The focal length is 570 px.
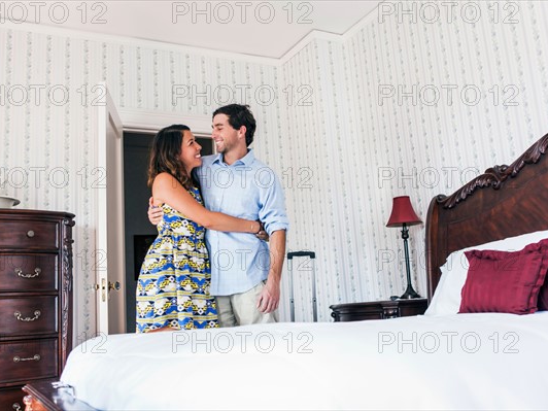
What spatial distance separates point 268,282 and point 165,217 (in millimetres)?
475

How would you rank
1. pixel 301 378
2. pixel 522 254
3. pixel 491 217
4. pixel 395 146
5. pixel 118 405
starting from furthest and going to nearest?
pixel 395 146 > pixel 491 217 > pixel 522 254 > pixel 118 405 > pixel 301 378

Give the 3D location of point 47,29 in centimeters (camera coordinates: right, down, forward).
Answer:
(-163, -127, 413)

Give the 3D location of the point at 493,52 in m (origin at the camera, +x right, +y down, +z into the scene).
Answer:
(1.22, -0.85, 3.17)

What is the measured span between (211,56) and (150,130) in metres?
0.84

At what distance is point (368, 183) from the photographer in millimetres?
4138

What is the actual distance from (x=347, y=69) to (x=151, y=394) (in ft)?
12.3

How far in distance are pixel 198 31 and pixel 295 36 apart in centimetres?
75

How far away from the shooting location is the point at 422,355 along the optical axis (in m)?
1.13

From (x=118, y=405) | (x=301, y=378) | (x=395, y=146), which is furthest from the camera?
(x=395, y=146)

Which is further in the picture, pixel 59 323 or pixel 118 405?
pixel 59 323

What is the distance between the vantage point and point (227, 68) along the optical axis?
473 centimetres

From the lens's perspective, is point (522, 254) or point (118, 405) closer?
point (118, 405)

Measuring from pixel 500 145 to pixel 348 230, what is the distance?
137 cm

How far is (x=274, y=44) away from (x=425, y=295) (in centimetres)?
231

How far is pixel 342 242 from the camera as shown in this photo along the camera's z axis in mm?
4196

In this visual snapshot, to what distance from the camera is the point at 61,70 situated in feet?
13.6

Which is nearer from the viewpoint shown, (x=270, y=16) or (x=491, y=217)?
(x=491, y=217)

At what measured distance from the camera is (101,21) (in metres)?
4.08

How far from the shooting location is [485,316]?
6.34 feet

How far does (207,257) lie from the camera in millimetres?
2300

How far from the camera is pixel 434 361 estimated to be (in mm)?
1108

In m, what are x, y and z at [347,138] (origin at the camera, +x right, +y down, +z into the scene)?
(0.56, -0.51, 4.31)
